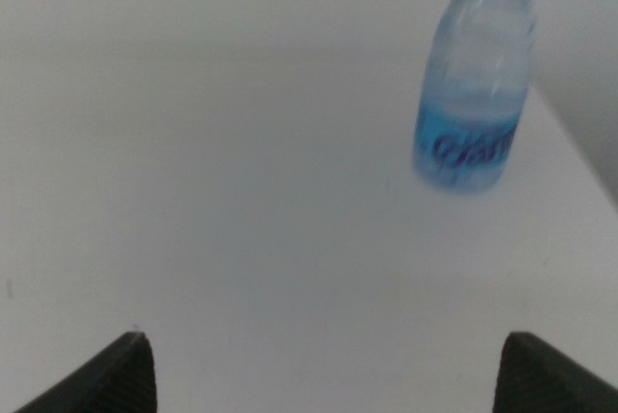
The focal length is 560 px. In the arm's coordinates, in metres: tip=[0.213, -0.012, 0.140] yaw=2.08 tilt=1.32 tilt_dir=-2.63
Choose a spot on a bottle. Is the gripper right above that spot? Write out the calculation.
Bottle: pixel (476, 81)
Where the gripper would land: below the image
Error right in the image ≈ 0.106 m
Error up in the image ≈ 0.264 m
Image right, in the arm's axes = (cos(yaw), sin(yaw)) = (cos(2.08), sin(2.08)) = (-0.487, 0.873)
Image up, in the arm's axes = (-sin(yaw), cos(yaw)) = (-0.873, -0.487)
Move = error right × image right + error up × image up = 0.106 × (-0.487, 0.873) + 0.264 × (-0.873, -0.487) = (-0.282, -0.036) m
New position = tip + move = (0.213, -0.012) + (-0.282, -0.036) = (-0.069, -0.048) m
Length of the move = √((-0.282)² + (-0.036)²) = 0.284 m
Lined up (within 0.02 m)? 0.284 ≥ 0.02, so no
